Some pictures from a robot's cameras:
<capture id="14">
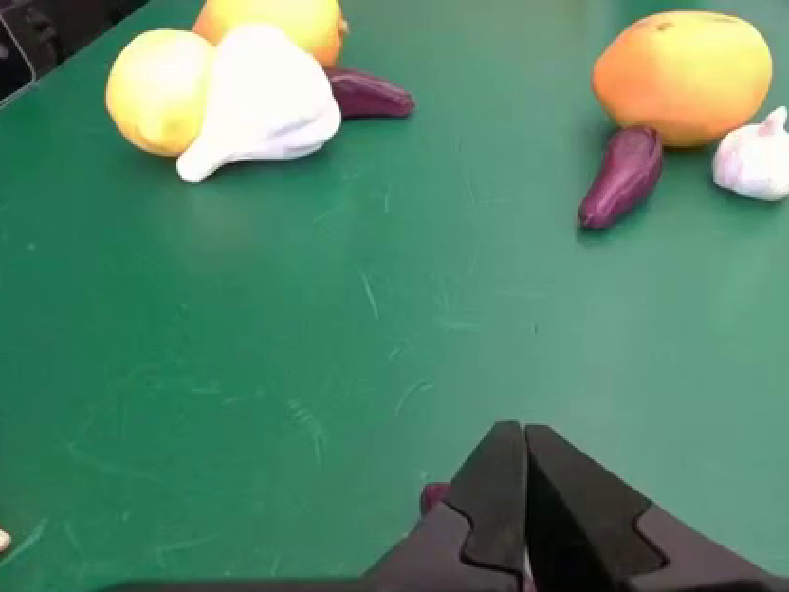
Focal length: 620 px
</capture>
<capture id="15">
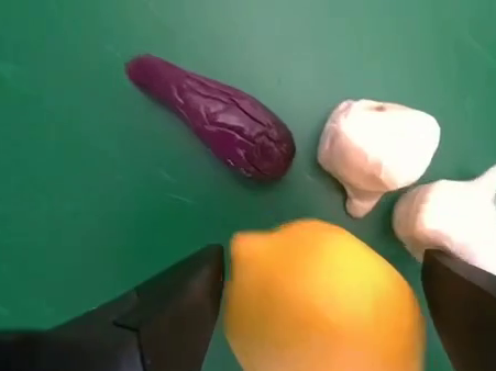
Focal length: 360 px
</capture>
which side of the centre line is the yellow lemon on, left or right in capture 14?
left
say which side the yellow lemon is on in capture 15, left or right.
right
